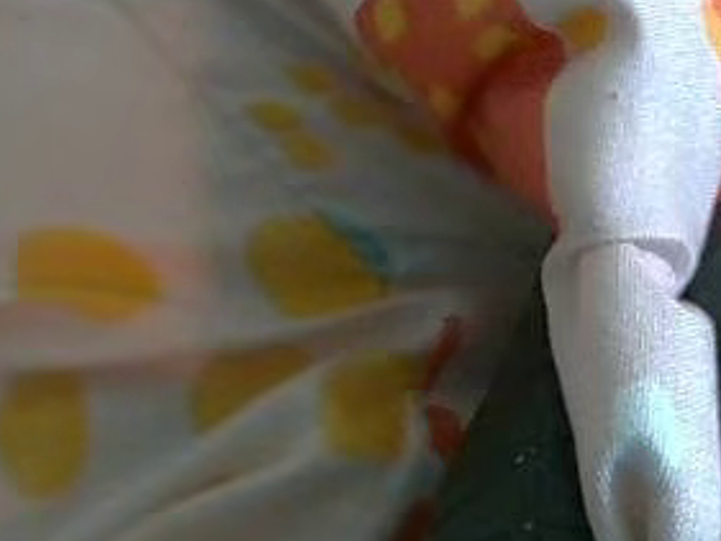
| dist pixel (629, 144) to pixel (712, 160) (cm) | 1.0 |
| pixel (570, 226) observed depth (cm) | 7.8 |
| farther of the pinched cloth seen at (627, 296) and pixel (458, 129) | pixel (458, 129) |
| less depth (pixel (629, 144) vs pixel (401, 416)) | pixel (629, 144) |
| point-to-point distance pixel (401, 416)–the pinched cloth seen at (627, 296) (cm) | 3.1 |
